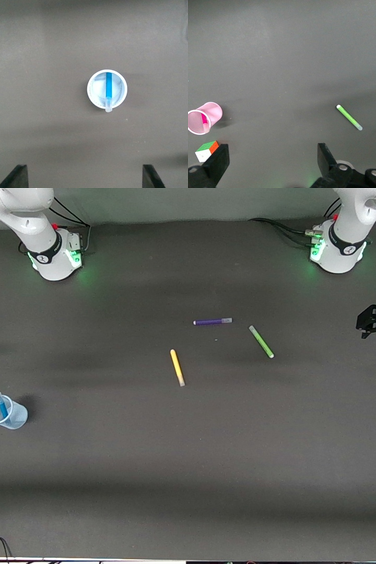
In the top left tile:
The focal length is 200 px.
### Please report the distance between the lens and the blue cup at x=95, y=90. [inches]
20.8

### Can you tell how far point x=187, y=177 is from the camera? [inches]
22.6

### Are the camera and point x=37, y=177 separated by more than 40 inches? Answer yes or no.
no

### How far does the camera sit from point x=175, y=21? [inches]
20.2

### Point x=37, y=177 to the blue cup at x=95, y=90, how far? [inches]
13.1

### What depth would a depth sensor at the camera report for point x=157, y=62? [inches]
20.9

